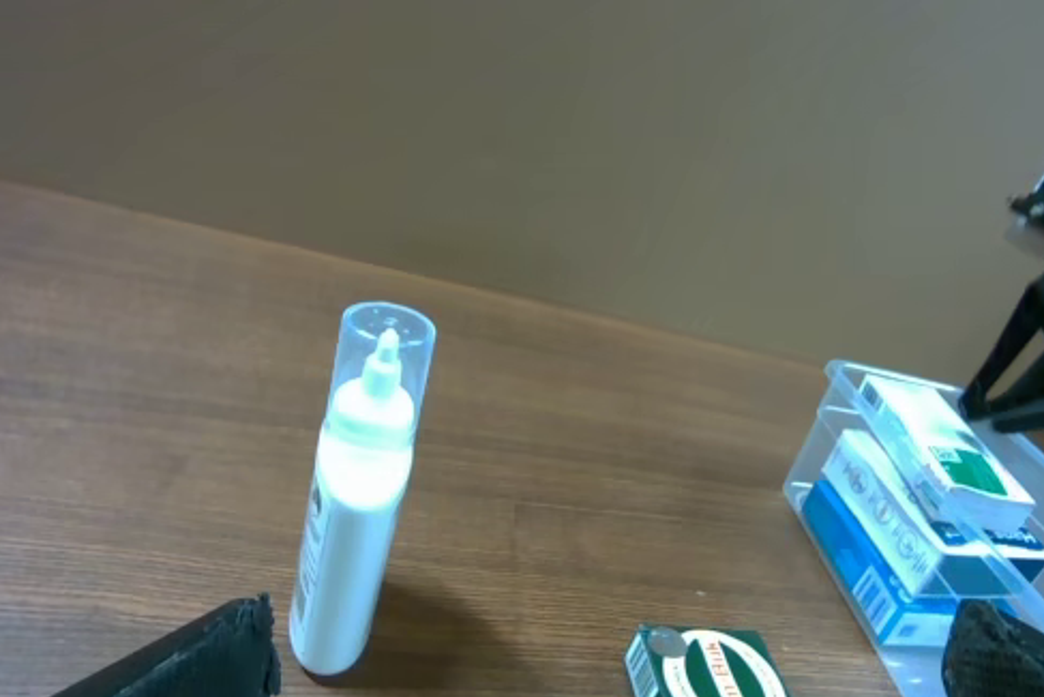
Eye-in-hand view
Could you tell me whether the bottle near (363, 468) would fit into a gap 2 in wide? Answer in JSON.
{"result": true}

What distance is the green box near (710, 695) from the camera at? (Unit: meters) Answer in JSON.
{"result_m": 0.281}

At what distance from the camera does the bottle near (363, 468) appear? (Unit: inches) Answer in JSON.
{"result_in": 8.6}

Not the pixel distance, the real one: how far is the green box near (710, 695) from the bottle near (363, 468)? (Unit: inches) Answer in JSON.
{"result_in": 6.5}

